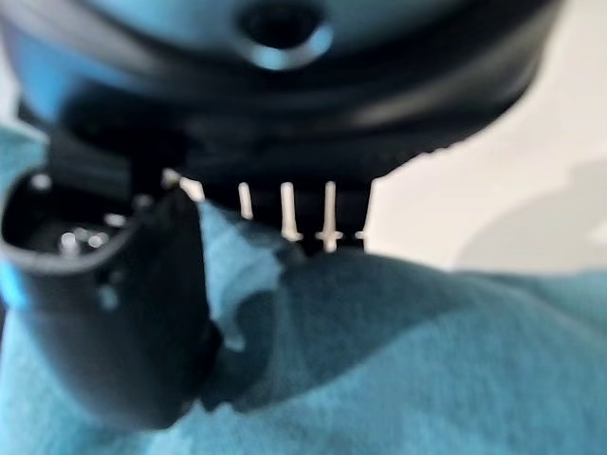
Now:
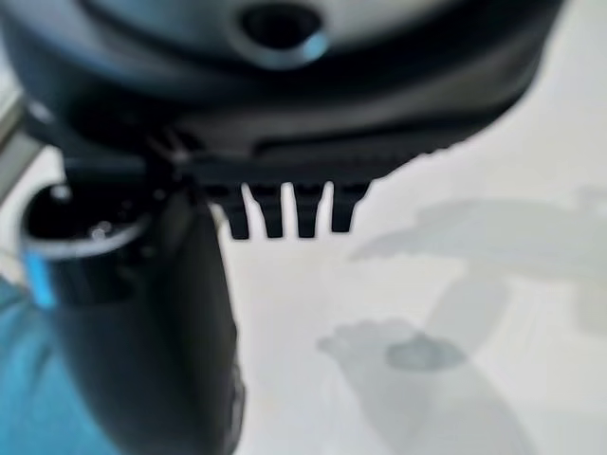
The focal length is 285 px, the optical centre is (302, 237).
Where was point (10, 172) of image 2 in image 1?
hidden
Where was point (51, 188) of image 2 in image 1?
on the gripper
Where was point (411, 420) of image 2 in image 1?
out of view
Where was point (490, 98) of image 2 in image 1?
on the gripper
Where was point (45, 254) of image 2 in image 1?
moved
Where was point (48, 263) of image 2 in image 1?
moved
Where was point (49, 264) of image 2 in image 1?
moved
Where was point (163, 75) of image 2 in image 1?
on the gripper
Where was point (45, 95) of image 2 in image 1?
on the gripper
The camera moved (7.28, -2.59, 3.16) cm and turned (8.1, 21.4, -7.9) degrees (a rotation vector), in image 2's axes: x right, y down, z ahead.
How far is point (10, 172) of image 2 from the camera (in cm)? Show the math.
Same point in image 1: hidden, so can't triangulate
Depth ≈ 46.9 cm
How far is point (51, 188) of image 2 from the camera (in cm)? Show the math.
Same point in image 1: it moves with the camera, so can't triangulate
Depth ≈ 6.6 cm
